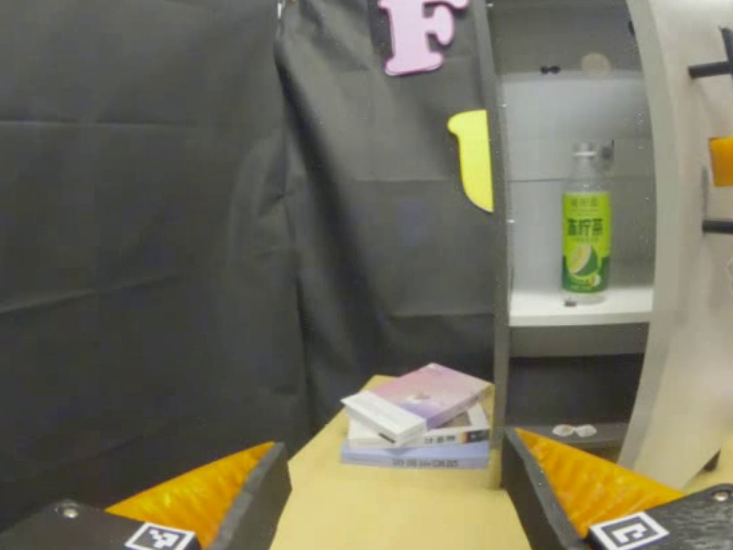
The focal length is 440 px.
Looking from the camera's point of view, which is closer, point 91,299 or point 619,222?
point 619,222

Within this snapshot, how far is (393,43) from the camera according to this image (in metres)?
1.111

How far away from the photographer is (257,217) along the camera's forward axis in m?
1.148

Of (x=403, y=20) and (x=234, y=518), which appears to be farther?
(x=403, y=20)

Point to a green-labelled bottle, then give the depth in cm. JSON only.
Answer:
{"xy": [586, 232], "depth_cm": 47.2}

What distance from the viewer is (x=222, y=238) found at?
106.1 centimetres

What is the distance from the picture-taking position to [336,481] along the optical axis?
2.185ft

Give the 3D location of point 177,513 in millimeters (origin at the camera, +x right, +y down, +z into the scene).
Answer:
(-52, 77, 93)

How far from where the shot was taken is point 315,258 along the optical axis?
1.236 metres

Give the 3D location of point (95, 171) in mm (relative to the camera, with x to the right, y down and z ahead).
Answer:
(-584, -227, 758)

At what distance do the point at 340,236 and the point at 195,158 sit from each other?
0.469 metres

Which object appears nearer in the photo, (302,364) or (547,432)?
(547,432)

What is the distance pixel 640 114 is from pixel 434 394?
0.702 metres

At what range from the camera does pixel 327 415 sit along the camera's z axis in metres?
1.333

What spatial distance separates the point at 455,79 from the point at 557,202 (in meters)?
0.617

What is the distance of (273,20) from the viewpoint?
1.184m

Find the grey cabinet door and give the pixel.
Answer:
[701, 134]

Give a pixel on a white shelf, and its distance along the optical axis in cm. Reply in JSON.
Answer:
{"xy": [578, 309], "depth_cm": 49.2}

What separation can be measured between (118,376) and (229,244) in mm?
485

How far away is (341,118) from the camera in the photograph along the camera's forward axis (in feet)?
3.807
